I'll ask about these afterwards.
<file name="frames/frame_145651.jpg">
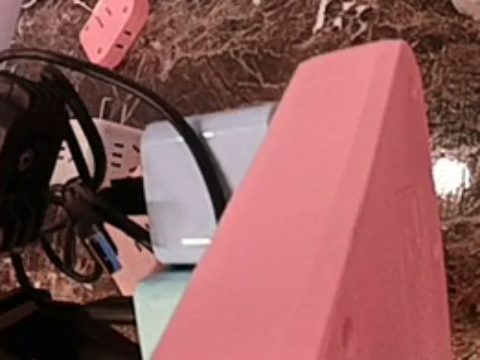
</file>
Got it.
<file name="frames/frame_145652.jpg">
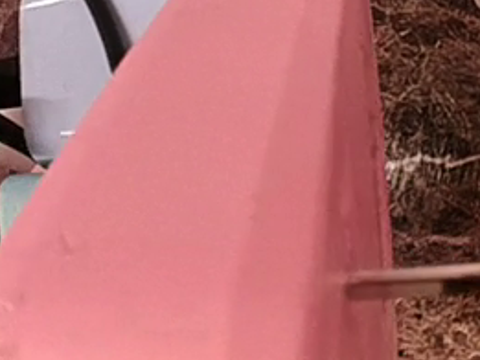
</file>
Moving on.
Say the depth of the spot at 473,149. Approximately 243 millimetres.
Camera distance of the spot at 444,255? Approximately 243 millimetres.
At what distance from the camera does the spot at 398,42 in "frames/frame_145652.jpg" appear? Approximately 270 millimetres.
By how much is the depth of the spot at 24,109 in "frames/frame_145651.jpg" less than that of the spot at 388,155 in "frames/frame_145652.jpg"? 97 millimetres.
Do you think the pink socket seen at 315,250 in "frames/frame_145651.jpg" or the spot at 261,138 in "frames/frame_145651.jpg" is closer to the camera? The pink socket seen at 315,250 in "frames/frame_145651.jpg".
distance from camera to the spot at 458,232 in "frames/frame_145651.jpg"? Approximately 274 millimetres.
